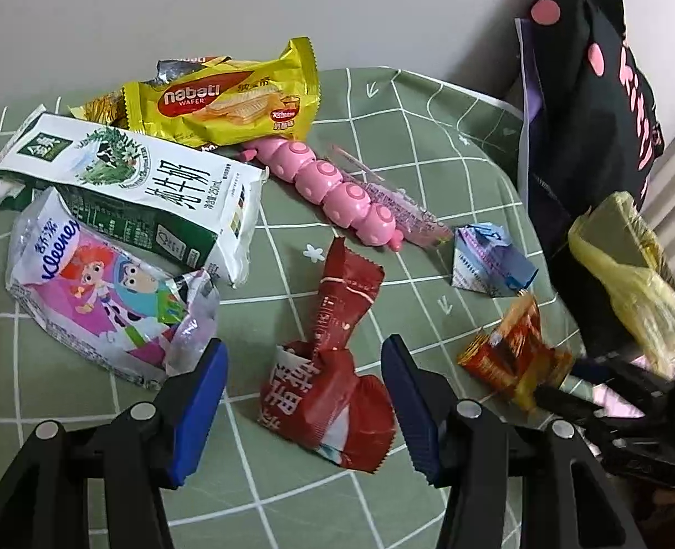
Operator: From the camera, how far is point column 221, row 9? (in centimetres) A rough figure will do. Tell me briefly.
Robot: Close to 17 cm.
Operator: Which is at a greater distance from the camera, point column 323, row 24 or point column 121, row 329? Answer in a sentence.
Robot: The farther one is point column 323, row 24.
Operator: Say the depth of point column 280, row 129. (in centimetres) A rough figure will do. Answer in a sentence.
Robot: Its depth is about 20 cm.
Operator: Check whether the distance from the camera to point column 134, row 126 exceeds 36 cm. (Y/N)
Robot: N
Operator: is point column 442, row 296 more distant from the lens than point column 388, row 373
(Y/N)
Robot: Y
